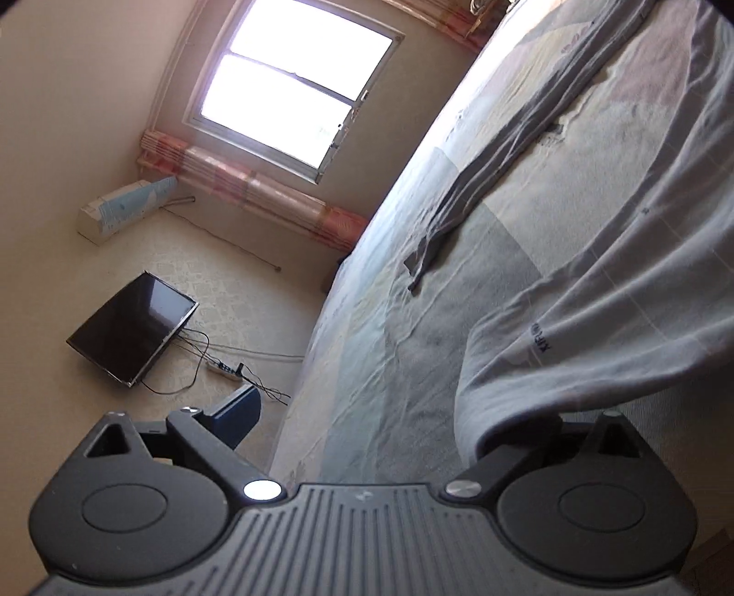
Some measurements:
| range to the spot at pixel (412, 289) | 49 centimetres |
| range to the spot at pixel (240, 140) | 251 centimetres |
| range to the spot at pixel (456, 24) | 168 centimetres |
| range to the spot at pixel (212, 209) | 263 centimetres |
